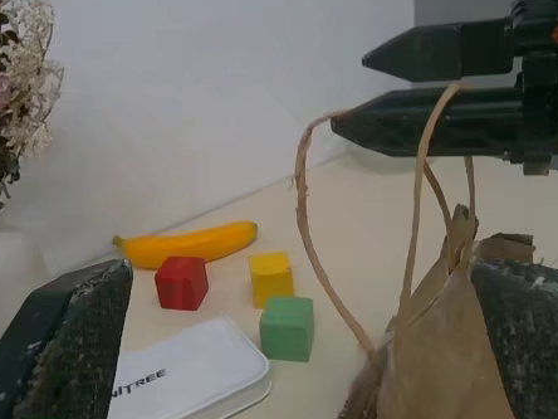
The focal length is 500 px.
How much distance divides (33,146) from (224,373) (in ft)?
0.811

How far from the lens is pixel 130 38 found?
1.997 feet

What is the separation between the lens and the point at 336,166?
33.98 inches

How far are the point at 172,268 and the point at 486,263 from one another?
17.66 inches

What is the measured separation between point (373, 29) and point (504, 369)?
86.3cm

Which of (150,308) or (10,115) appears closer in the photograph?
(10,115)

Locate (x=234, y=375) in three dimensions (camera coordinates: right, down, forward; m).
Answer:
(-0.036, 0.132, 0.387)

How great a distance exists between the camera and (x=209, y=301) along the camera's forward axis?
0.535 meters

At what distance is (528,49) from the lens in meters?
0.184

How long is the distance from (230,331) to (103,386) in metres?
0.360

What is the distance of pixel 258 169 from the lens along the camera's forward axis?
79.3cm

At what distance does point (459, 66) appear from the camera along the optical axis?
224mm

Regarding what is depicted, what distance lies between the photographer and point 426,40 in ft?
0.735

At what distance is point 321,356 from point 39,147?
11.77 inches

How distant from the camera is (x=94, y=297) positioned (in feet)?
0.263

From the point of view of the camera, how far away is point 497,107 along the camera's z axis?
186 millimetres

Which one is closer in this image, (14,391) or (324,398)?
(14,391)

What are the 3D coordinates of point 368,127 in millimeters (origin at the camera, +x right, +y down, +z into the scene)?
(34, -31, 195)

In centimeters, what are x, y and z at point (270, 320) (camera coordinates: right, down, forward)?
(-0.8, 9.7, 42.6)

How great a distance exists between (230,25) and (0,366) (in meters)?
0.696

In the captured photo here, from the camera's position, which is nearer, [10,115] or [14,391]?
[14,391]

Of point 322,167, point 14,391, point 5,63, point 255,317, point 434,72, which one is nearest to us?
point 14,391

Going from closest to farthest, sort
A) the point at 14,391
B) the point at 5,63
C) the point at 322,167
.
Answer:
the point at 14,391
the point at 5,63
the point at 322,167
